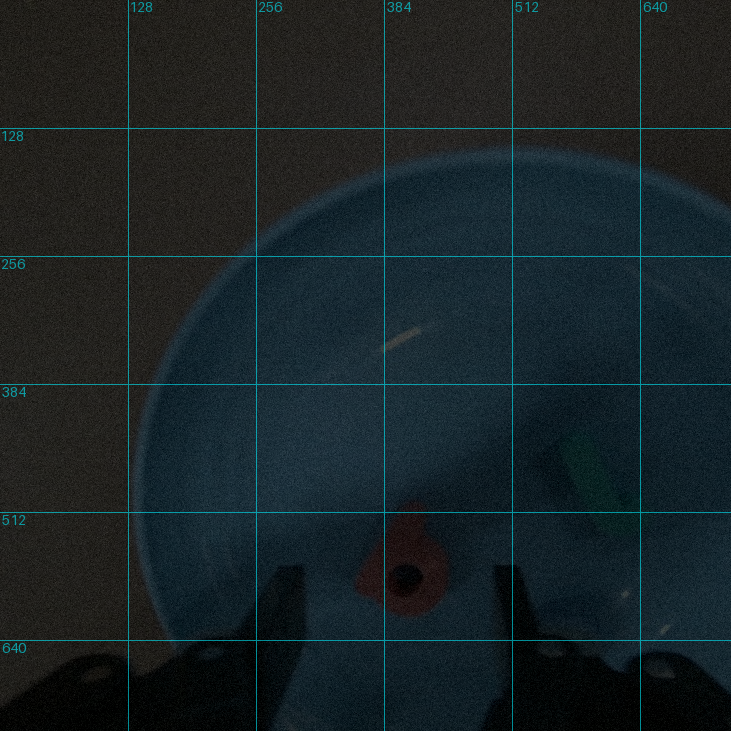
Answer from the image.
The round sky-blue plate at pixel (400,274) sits 6.1 inches from the camera.
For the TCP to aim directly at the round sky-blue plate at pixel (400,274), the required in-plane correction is 0.1 inches right and 3.5 inches up.
